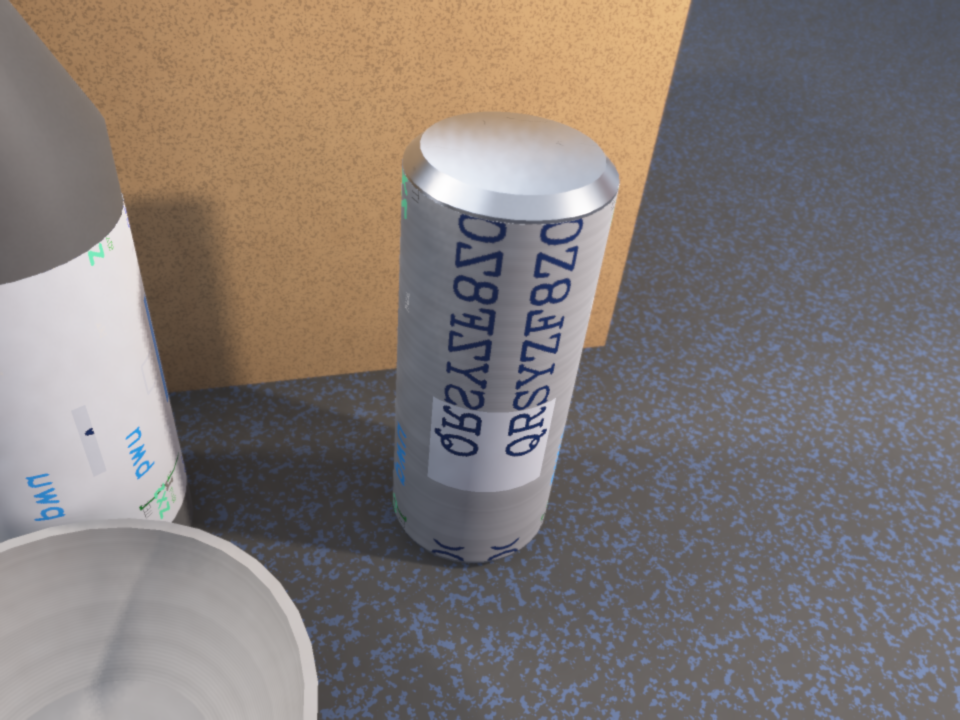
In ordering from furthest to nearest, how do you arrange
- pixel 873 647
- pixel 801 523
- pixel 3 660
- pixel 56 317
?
pixel 801 523 > pixel 873 647 > pixel 3 660 > pixel 56 317

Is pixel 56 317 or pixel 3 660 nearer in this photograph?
pixel 56 317

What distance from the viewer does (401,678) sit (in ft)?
0.731

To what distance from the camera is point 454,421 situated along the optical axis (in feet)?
0.691

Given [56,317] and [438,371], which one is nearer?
[56,317]

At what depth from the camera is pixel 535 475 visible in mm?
232

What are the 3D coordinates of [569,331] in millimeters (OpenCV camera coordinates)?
(23, -7, 198)

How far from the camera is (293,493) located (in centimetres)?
27.0

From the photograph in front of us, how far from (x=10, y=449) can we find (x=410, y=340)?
0.327 feet

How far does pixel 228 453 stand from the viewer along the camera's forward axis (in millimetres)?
281

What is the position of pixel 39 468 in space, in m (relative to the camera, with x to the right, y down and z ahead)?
(-0.109, 0.027, 0.192)

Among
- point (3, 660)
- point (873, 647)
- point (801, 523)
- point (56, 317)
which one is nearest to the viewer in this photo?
point (56, 317)

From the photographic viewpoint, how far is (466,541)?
24.3cm

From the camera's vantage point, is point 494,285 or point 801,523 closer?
point 494,285

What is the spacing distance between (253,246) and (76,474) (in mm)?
103

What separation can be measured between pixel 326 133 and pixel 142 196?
2.45 inches

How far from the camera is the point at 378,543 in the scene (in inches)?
10.13

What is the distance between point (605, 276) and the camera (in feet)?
1.061

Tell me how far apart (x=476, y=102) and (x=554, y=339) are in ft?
0.342

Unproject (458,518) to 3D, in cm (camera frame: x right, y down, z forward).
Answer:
(-0.7, 4.8, 23.6)

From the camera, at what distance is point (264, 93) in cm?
23.9

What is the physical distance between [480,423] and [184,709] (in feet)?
0.359

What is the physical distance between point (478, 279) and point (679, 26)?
0.140 m
